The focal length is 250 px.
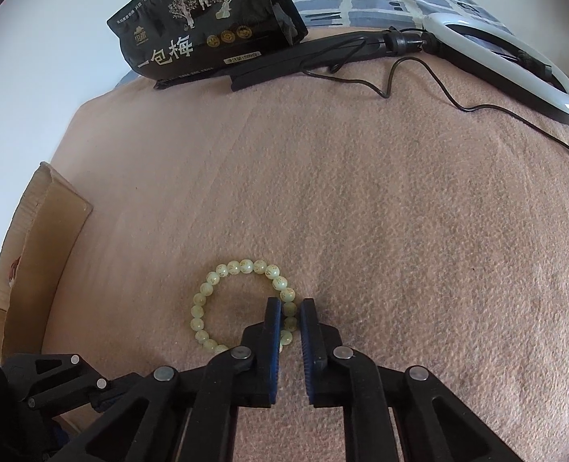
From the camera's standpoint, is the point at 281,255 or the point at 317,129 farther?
the point at 317,129

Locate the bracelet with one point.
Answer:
(219,270)

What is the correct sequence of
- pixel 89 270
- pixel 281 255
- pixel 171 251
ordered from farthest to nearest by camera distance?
pixel 89 270 → pixel 171 251 → pixel 281 255

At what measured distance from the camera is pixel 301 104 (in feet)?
0.615

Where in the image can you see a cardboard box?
(38, 242)

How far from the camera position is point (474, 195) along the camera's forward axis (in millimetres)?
119

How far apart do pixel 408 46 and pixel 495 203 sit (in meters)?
0.191

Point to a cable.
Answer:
(336, 79)

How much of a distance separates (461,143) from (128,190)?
28.6 cm

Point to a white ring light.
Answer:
[526, 61]

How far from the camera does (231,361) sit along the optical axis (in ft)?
0.234

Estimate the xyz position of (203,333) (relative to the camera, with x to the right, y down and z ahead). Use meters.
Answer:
(-0.046, 0.057, 0.126)

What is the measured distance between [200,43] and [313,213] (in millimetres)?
237

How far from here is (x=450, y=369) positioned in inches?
3.39

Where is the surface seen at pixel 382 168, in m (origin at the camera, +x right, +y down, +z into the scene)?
(0.061, -0.039, 0.143)

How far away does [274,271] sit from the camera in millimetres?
130

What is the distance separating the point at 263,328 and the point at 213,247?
0.072m

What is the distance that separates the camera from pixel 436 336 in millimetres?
96

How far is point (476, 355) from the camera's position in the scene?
0.276ft

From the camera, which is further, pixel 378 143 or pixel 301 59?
pixel 301 59

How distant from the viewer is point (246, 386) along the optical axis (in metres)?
0.065
